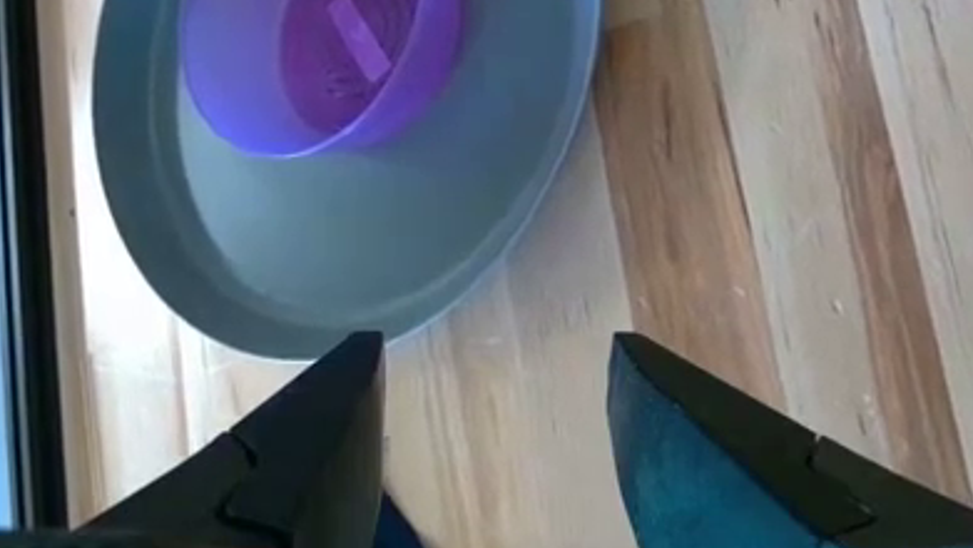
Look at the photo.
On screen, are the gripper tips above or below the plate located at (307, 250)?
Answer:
below
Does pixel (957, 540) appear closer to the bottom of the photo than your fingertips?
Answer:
yes
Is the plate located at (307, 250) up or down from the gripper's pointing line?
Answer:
down
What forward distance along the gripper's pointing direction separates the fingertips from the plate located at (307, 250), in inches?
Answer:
9.1 in
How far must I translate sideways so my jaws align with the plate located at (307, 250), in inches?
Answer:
2.7 in to the left
